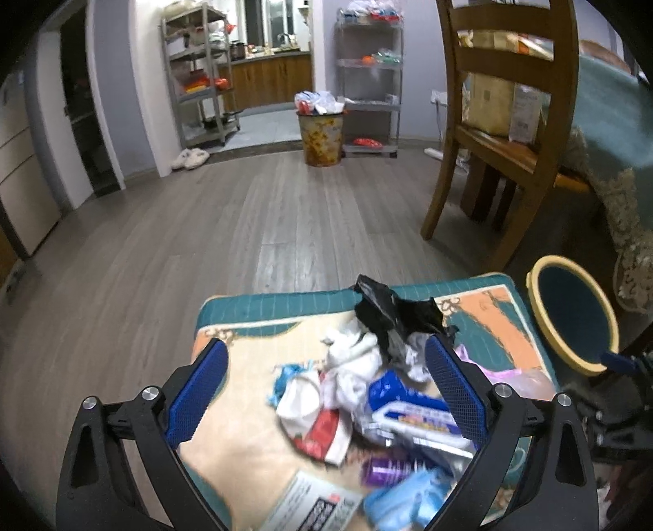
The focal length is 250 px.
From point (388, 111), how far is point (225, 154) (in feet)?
3.73

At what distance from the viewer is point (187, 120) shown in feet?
5.43

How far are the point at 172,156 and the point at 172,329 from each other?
152.8cm

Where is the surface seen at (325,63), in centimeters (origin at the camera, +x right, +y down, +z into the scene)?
(-1.2, -113.6, 104.8)

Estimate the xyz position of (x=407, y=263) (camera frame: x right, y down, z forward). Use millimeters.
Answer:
(239, -17, 731)

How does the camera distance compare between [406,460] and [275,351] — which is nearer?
[406,460]

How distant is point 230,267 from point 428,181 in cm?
98.3

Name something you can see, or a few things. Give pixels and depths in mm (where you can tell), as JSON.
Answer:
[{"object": "wooden chair", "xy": [505, 135], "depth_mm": 422}, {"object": "full patterned trash can", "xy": [320, 131], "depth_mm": 1092}, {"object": "white box", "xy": [318, 507]}]

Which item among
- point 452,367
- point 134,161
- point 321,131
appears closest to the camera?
point 452,367

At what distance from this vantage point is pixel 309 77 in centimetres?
241.9

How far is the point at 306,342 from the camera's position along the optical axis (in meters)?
0.31

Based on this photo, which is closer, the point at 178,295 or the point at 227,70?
the point at 178,295

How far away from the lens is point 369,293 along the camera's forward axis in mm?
253

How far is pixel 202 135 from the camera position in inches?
66.69

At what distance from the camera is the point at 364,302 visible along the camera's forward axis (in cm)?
30.5

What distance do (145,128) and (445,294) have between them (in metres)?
1.86

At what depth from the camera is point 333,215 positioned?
3.016ft

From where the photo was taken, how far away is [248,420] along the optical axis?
0.779ft
